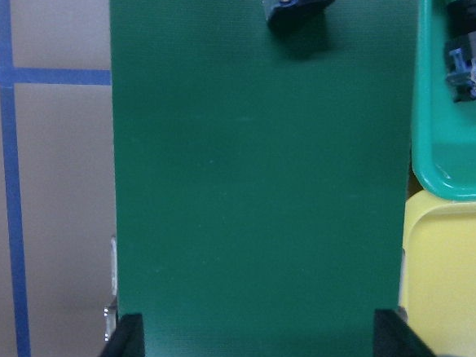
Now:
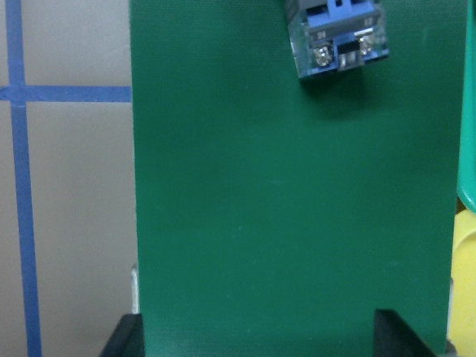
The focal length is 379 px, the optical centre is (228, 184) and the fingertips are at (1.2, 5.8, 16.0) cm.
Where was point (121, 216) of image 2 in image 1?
[104, 194]
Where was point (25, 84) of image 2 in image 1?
[13, 66]
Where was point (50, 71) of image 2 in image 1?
[37, 54]
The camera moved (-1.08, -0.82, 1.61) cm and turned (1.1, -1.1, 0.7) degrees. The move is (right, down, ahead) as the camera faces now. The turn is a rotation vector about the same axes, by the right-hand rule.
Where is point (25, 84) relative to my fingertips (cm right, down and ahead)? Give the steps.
Match in image 1: (13, 66)
Lens distortion: small
With the camera's turn undone = (13, 66) rotated by (-1.1, 1.1, -0.7) degrees = (22, 78)
Disparity in y = 78 - 84 = -6 px, too small to triangulate
Depth ≈ 24.0 cm
Right of the camera = (x - centre x) * depth / focal length = (25 - 228) * 24.0 / 379 = -12.9 cm
Down from the camera = (y - centre y) * depth / focal length = (84 - 184) * 24.0 / 379 = -6.3 cm
From the fingertips = (right, down, depth) - fingertips = (-12.9, -6.3, 24.0) - (1.2, 5.8, 16.0) = (-14.1, -12.1, 8.0) cm
Would the fingertips close on that exact spot? no
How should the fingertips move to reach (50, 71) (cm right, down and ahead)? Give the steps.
Match in image 1: (37, 54)
Lens distortion: small
With the camera's turn undone = (37, 54) rotated by (-1.1, 1.1, -0.7) degrees = (46, 66)
Disparity in y = 66 - 71 = -5 px, too small to triangulate
Depth ≈ 23.9 cm
Right of the camera = (x - centre x) * depth / focal length = (50 - 228) * 23.9 / 379 = -11.2 cm
Down from the camera = (y - centre y) * depth / focal length = (71 - 184) * 23.9 / 379 = -7.1 cm
From the fingertips = (right, down, depth) - fingertips = (-11.2, -7.1, 23.9) - (1.2, 5.8, 16.0) = (-12.4, -12.9, 7.9) cm
Would the fingertips close on that exact spot? no
